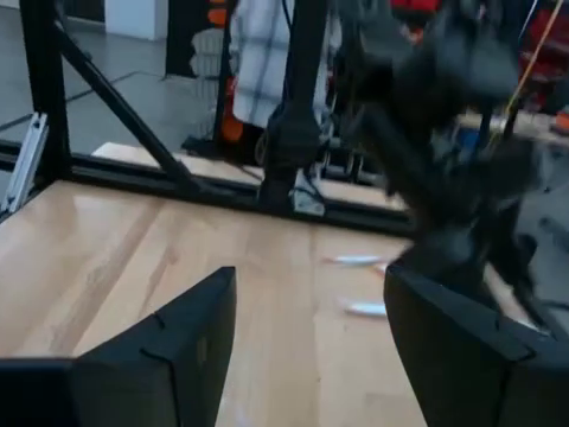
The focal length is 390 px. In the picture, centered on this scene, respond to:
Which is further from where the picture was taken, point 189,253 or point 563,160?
point 563,160

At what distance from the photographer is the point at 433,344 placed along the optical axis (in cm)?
8.0

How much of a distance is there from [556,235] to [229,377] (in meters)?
3.049

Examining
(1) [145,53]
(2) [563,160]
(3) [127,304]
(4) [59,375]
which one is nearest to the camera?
(4) [59,375]

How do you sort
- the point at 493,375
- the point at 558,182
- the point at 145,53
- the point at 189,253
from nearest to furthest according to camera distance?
1. the point at 493,375
2. the point at 189,253
3. the point at 558,182
4. the point at 145,53

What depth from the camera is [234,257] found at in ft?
1.664

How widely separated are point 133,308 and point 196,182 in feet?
0.838

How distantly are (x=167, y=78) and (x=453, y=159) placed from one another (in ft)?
13.917

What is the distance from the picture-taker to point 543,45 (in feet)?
12.163

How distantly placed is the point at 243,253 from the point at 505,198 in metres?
0.329

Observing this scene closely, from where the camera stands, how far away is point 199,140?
2823 mm

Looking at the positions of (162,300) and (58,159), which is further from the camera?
(58,159)

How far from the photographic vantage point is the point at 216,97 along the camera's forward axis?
8.306 ft

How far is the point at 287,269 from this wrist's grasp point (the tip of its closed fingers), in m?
0.403

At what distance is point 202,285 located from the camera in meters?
0.090

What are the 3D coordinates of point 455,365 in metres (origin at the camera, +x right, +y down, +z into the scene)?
(0.032, 0.029, 0.073)

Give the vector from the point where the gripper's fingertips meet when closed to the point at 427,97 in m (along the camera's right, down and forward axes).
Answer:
(0.097, -0.104, 0.173)

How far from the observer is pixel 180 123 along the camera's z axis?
3.080m

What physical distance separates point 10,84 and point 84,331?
137.65 inches

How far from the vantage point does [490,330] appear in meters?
0.069

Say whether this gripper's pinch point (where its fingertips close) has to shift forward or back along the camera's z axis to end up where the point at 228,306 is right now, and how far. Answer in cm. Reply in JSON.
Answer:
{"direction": "back", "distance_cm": 1.8}

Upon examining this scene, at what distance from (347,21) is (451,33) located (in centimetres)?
13.1

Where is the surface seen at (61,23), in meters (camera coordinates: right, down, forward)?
(-0.296, -0.252, 0.495)

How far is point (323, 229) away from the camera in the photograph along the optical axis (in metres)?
0.612

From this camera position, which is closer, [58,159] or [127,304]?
[127,304]

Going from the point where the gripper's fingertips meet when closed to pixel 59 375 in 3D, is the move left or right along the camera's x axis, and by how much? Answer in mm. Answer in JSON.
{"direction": "left", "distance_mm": 28}

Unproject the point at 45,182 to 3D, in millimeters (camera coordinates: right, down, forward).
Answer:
(-371, -49, 582)
